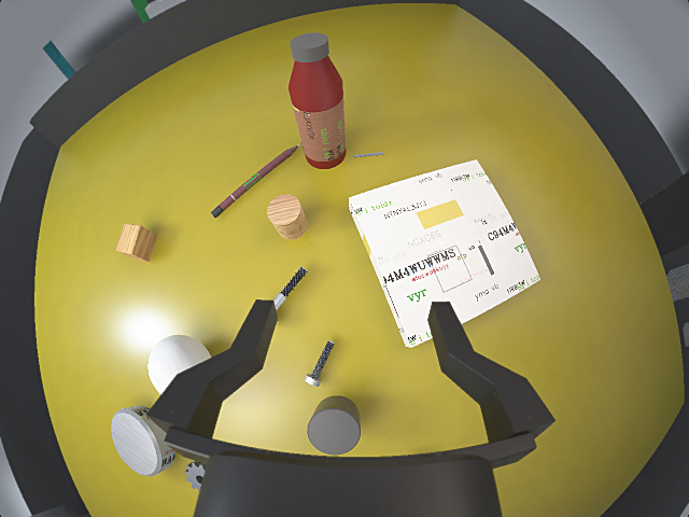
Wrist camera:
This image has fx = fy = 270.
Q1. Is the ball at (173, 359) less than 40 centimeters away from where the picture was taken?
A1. yes

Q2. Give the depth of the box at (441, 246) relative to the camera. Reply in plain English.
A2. 23.8 centimeters from the camera.

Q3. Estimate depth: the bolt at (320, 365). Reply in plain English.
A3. That's 22.7 centimeters.

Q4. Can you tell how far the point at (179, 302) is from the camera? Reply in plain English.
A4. That's 25.7 centimeters.

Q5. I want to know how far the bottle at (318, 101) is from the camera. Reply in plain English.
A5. I'd estimate 19.7 centimeters.

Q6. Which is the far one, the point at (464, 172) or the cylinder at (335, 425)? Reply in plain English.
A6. That's the point at (464, 172).

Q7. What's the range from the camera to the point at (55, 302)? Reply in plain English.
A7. About 26.0 centimeters from the camera.

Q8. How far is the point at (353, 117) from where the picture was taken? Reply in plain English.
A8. The depth is 31.9 centimeters.

